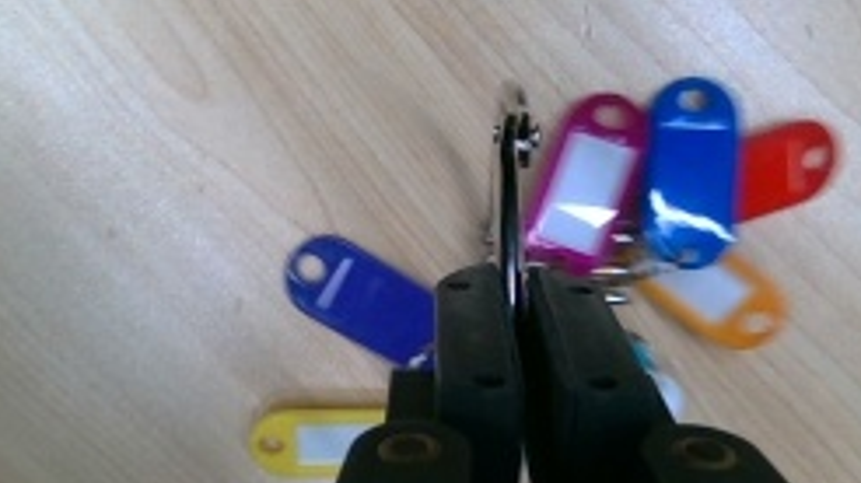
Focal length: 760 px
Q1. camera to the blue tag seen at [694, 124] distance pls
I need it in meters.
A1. 0.18 m

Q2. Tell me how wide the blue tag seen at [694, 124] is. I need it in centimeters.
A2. 2 cm

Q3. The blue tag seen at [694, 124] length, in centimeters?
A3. 5 cm

